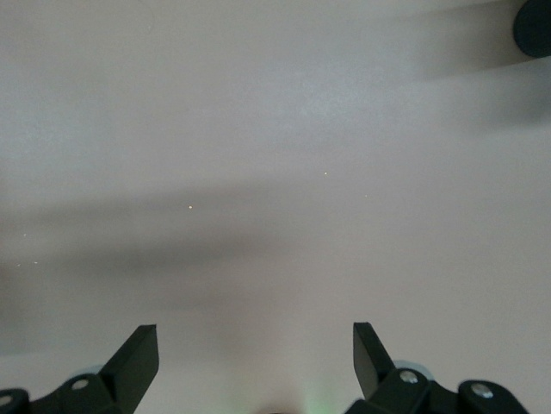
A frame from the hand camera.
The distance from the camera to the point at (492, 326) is 24.9 in.
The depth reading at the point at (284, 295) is 24.5 in.
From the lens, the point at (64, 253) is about 24.1 in away.
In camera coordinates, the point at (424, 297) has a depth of 24.5 in.
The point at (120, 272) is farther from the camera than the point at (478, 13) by 3.8 in.
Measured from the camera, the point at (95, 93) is 21.8 in away.
